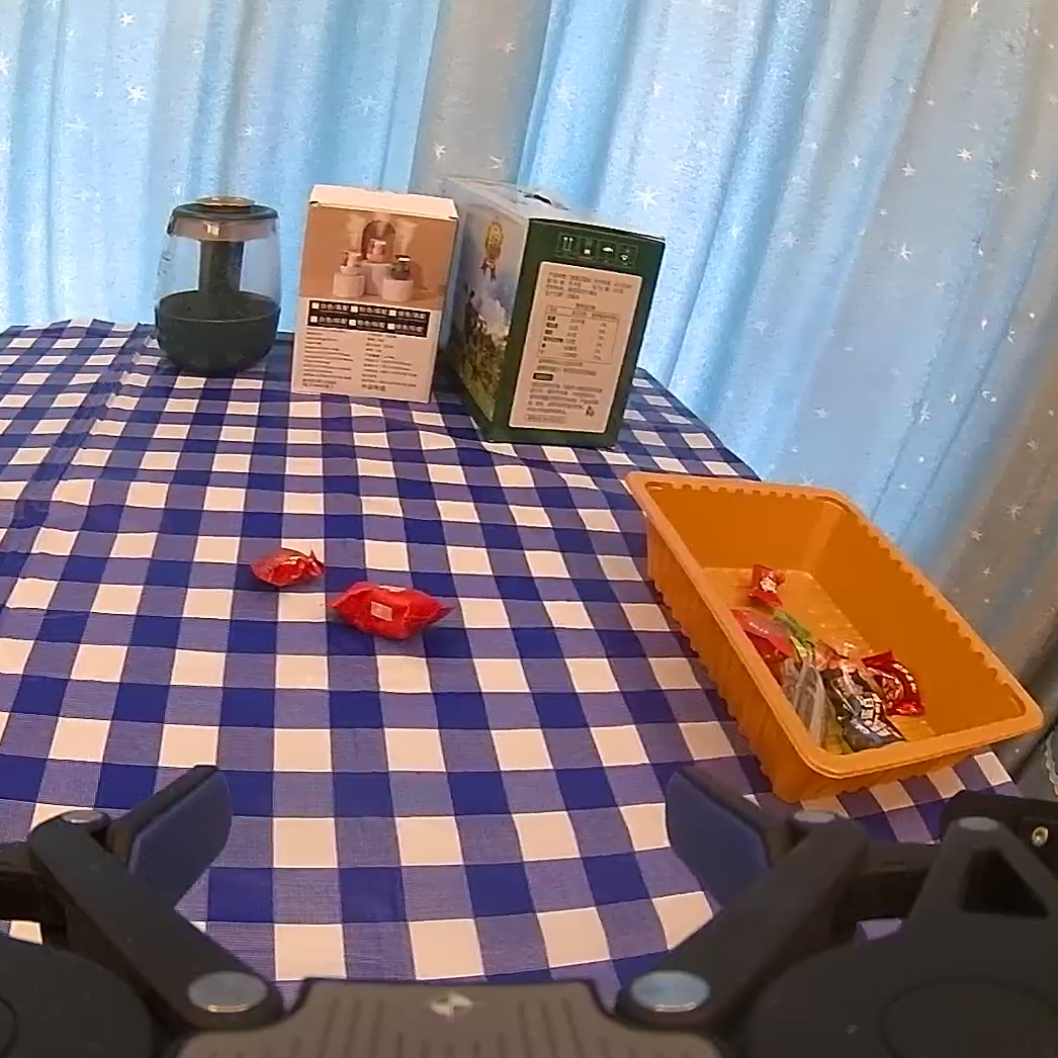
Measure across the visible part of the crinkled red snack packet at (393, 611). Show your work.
True size ≈ 6.2 cm
Endpoints: (331, 602), (438, 619)
Apparent size = sqrt((438 - 331)^2 + (619 - 602)^2) = 108 px
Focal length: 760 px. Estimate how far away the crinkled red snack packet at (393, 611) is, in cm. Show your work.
Distance from the camera = focal length * true size / apparent size = 760 * 6.2 / 108 = 43.6 cm
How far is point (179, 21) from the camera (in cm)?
70.4
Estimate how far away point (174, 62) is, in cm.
74.0
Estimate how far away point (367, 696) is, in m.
0.40
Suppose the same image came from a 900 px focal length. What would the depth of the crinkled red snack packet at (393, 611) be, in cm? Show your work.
Distance from the camera = focal length * true size / apparent size = 900 * 6.2 / 108 = 51.7 cm
